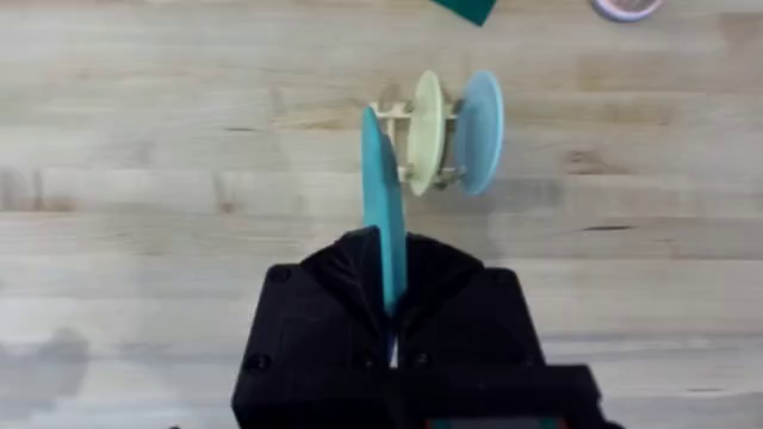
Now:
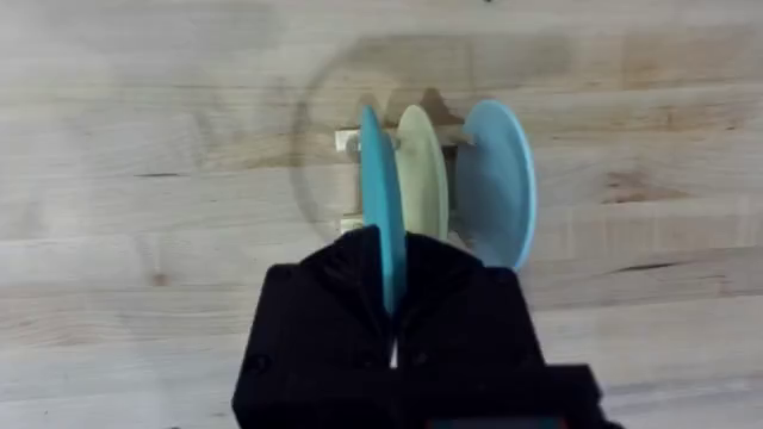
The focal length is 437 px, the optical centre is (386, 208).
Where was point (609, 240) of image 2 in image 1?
[576, 203]
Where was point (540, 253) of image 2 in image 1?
[521, 209]
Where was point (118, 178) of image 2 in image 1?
[211, 129]
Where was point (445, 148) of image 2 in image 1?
[447, 120]
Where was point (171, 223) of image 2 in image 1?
[243, 165]
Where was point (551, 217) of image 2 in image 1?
[529, 181]
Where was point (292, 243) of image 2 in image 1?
[330, 187]
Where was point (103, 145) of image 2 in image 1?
[205, 106]
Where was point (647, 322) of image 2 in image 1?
[612, 276]
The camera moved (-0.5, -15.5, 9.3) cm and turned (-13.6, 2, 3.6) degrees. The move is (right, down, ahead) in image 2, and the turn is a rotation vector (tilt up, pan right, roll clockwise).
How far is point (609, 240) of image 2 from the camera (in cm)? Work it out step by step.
Same point in image 1: (576, 203)
Lens distortion: small
Corrected for the turn = (576, 203) rotated by (13.6, -2, -3.6) degrees = (560, 86)
Shift in y = 86 − 240 = -154 px
Pixels from centre = 86 − 208 = -122 px
Depth = (focal length × move down − pixels from centre × move ahead) ÷ shift = (437 × (-15.5) − (-122) × 9.3) ÷ (-154) = (-6773.5 − (-1134.6)) ÷ (-154) = -5638.9 ÷ (-154) = 36.6 cm
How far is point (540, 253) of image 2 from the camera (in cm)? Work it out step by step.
Same point in image 1: (521, 209)
Lens distortion: small
Corrected for the turn = (521, 209) rotated by (13.6, -2, -3.6) degrees = (505, 96)
Shift in y = 96 − 253 = -157 px
Pixels from centre = 96 − 208 = -112 px
Depth = (focal length × move down − pixels from centre × move ahead) ÷ shift = (437 × (-15.5) − (-112) × 9.3) ÷ (-157) = (-6773.5 − (-1041.6)) ÷ (-157) = -5731.9 ÷ (-157) = 36.5 cm
